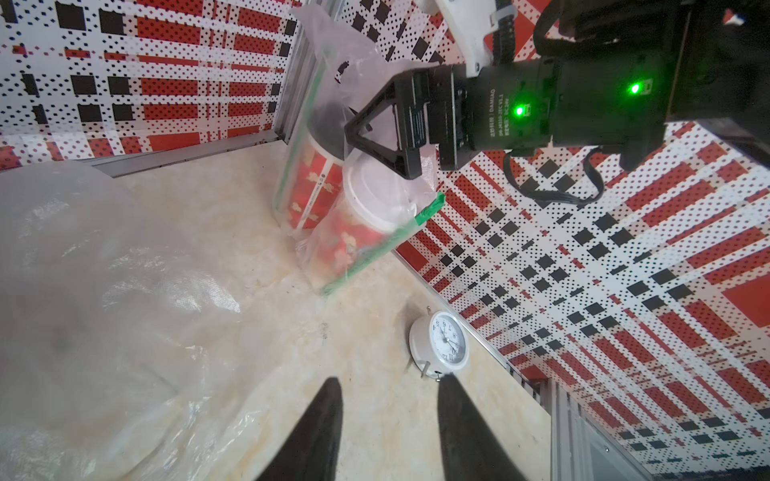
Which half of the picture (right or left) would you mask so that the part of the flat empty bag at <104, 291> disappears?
left
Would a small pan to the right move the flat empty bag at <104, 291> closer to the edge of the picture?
yes
